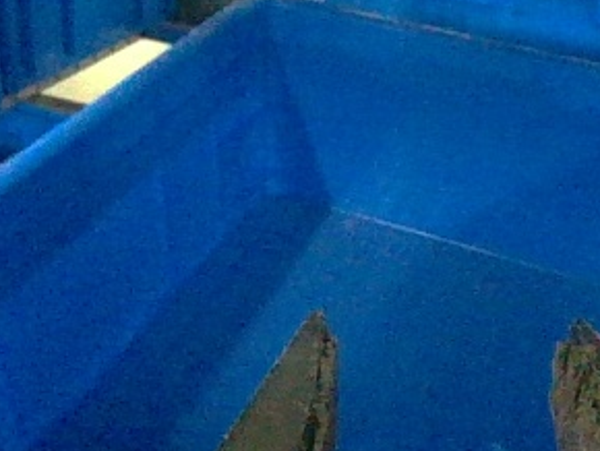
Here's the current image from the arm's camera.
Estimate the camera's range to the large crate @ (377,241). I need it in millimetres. The large crate @ (377,241) is at a depth of 613 millimetres.
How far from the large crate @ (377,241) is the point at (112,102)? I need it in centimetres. A string stretched from the point at (112,102) to the large crate @ (377,241) would measure 24.9 centimetres.
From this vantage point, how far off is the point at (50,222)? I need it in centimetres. The point at (50,222) sits 40.5 centimetres from the camera.
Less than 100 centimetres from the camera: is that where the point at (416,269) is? Yes
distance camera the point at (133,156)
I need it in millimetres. The point at (133,156) sits 458 millimetres from the camera.
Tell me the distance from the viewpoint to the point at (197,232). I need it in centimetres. The point at (197,232) has a depth from the camera of 56.4 centimetres.
